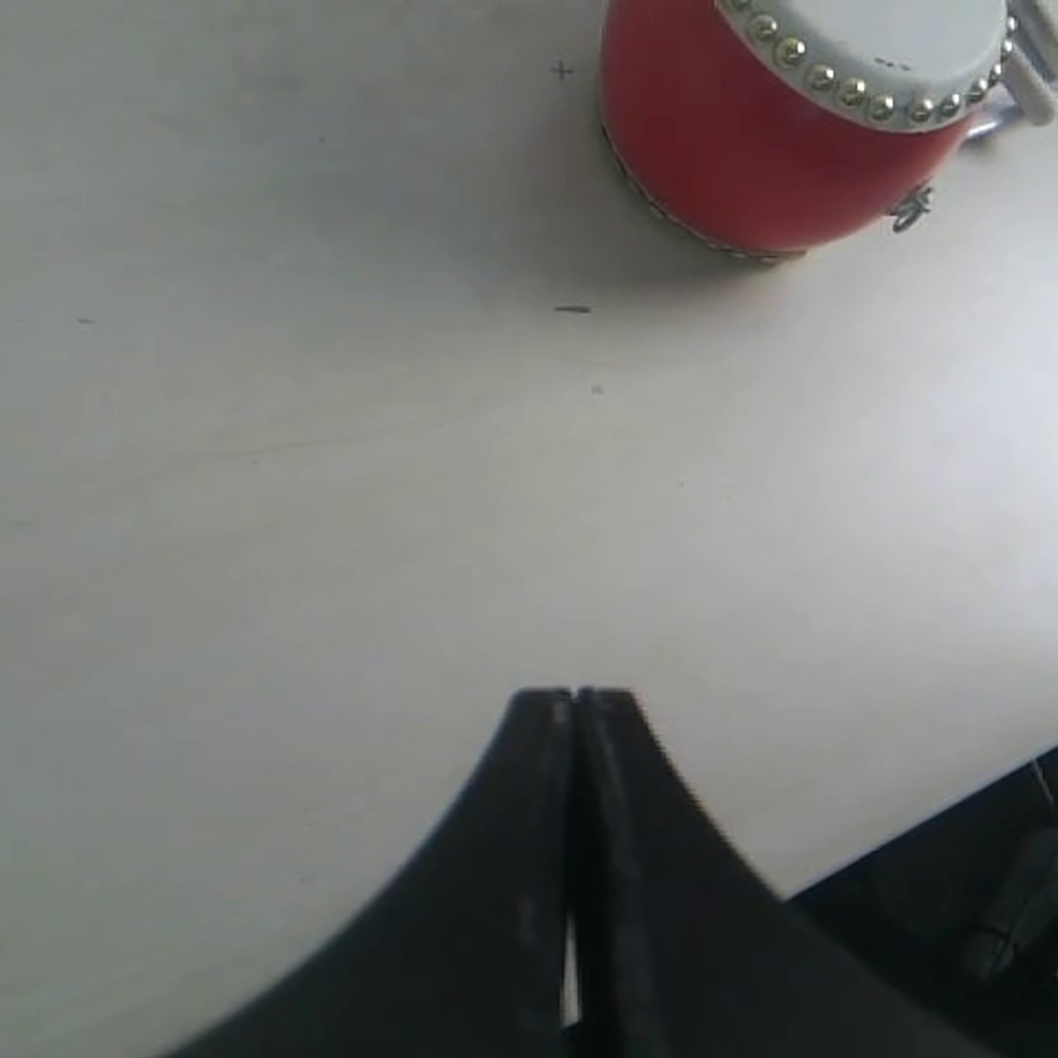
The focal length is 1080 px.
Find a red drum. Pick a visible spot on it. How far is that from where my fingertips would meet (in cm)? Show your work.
Where the fingertips would meet: pixel (588, 768), depth ~ 12.0 cm
Red drum: pixel (776, 122), depth ~ 35.2 cm
Ahead = object depth - fingertip depth = 35.2 - 12.0 = 23.2 cm
Right of the fingertips ~ 6.4 cm
Down from the fingertips ~ -14.7 cm
Total distance = sqrt(ahead**2 + right**2 + down**2) = sqrt(23.2**2 + 6.4**2 + (-14.7)**2) = 28.2 cm
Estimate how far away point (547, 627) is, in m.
0.356
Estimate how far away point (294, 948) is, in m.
0.302
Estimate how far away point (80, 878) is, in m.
0.290
